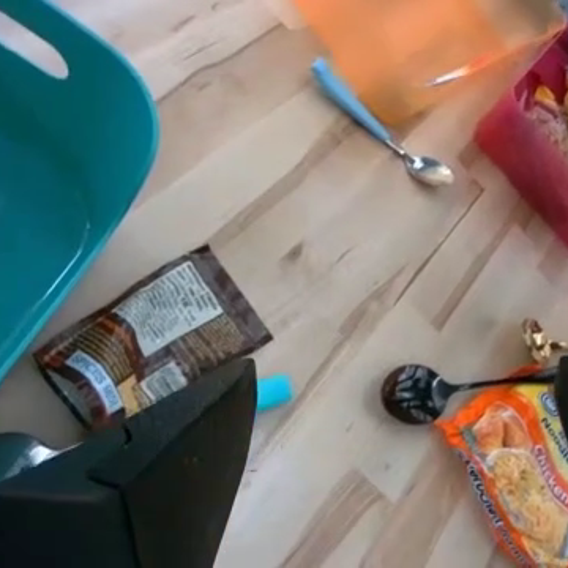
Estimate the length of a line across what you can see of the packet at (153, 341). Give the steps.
Actual span ≈ 12.2 cm
Edges: (64, 397), (238, 289)
Apparent span = √((238 − 64)² + (397 − 289)²) = 205 px
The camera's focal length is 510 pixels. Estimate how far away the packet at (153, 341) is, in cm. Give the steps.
Distance from the camera = focal length × actual span ÷ apparent span = 510 × 12.2 ÷ 205 = 30.4 cm
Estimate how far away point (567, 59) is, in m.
0.546
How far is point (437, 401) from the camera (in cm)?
37.2
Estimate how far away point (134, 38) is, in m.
0.367
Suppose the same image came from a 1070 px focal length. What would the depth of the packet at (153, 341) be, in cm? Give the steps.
Distance from the camera = focal length × actual span ÷ apparent span = 1070 × 12.2 ÷ 205 = 63.7 cm
